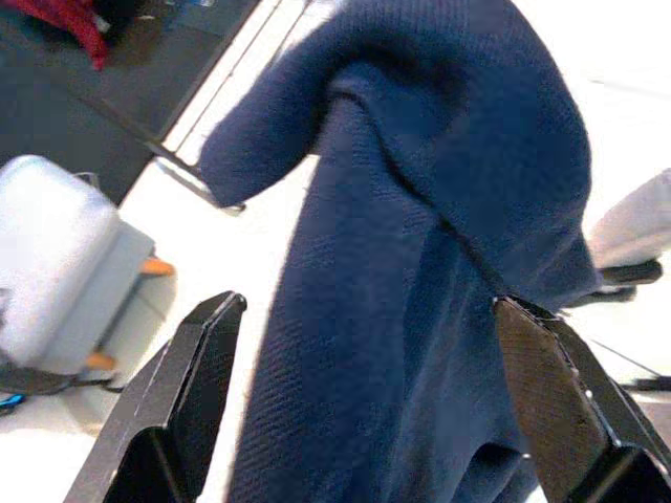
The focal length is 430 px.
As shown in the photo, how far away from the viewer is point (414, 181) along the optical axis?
90 mm

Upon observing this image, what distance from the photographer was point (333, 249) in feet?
0.274

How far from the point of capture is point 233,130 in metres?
0.103

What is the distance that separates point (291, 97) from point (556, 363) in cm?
7.7

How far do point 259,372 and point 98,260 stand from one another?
1085 millimetres

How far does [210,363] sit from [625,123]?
3.701 feet

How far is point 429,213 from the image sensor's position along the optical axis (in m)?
0.094

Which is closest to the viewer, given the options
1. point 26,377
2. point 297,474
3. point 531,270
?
point 297,474

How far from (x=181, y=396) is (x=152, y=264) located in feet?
4.057

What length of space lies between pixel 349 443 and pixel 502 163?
6.8cm

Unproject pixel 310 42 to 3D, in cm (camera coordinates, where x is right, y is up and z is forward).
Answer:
(-0.6, 4.3, 8.9)

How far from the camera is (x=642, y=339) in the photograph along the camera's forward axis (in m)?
0.816

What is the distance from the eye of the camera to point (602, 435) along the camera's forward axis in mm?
67

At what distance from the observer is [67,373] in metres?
1.070

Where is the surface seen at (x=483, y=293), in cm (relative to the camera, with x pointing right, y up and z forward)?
(4.2, -1.3, 12.5)

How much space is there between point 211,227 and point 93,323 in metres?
0.400

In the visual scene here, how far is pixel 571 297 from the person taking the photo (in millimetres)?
171

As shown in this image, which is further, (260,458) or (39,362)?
(39,362)

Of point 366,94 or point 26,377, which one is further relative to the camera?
point 26,377

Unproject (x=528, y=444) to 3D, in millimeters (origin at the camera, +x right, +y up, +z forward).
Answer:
(41, -42, 92)

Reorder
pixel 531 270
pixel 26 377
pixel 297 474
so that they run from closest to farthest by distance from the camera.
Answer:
pixel 297 474 → pixel 531 270 → pixel 26 377

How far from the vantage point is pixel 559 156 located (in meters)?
0.101
